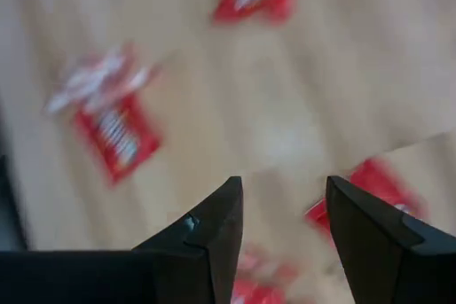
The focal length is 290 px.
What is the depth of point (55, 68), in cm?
29.8
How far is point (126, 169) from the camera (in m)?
0.27
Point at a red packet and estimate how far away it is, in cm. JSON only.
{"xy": [121, 136], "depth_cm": 26.8}
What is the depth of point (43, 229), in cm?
29.4
